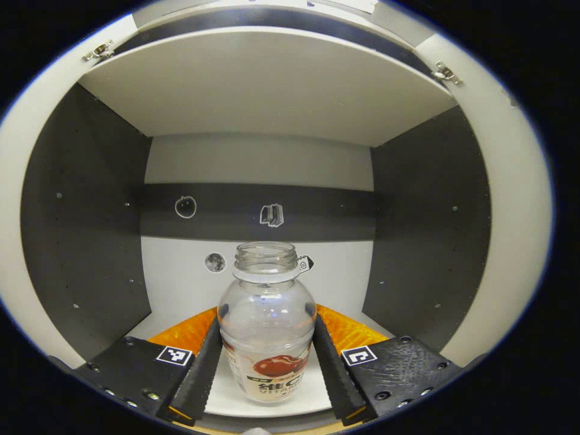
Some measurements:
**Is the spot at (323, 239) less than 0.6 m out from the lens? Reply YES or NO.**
YES

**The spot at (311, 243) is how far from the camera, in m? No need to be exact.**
approx. 0.35 m

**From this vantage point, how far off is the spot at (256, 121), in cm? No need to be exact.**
approx. 29 cm

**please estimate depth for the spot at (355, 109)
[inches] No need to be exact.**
approx. 9 in

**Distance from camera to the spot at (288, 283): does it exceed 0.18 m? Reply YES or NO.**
NO

